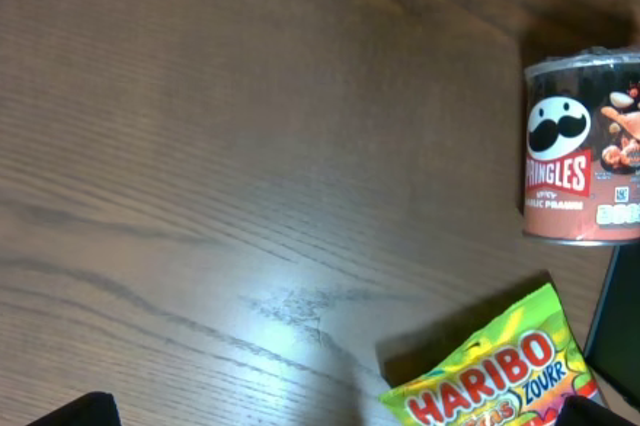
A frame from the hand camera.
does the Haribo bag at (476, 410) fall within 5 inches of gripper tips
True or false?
False.
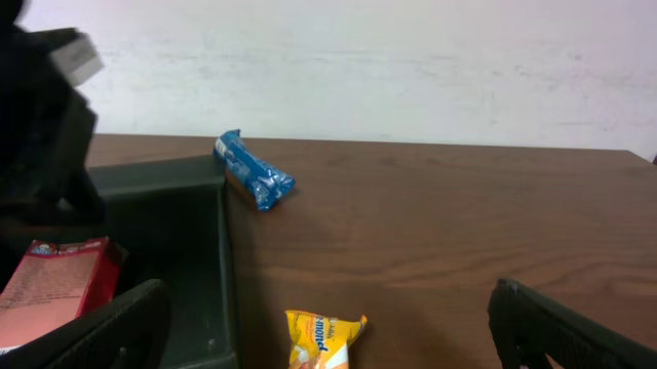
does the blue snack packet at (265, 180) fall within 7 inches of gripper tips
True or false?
False.
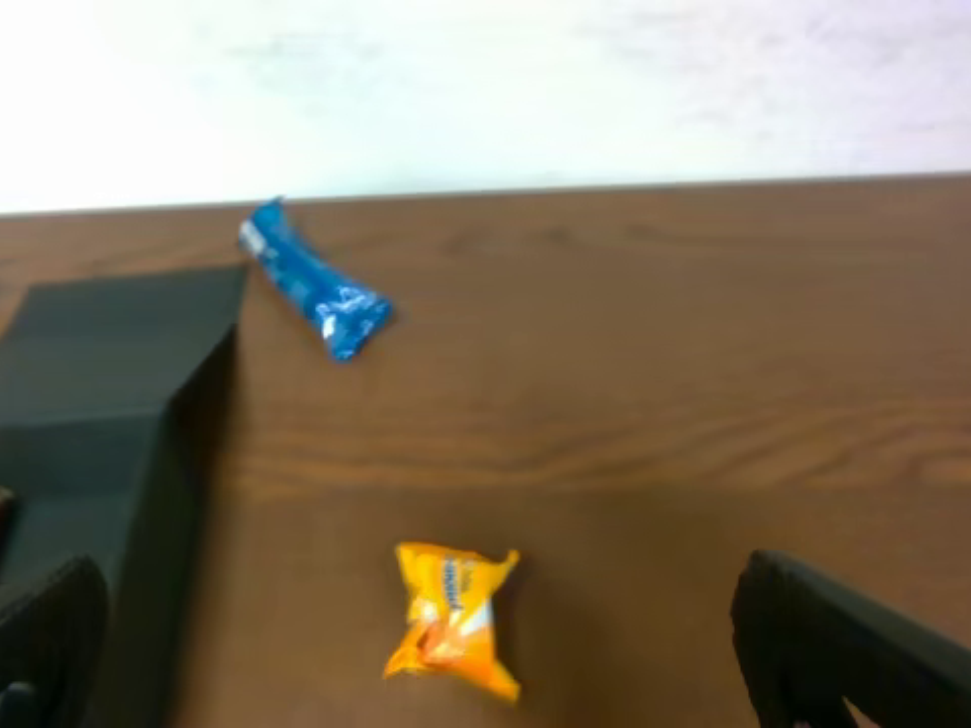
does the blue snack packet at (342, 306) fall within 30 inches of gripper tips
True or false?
True.
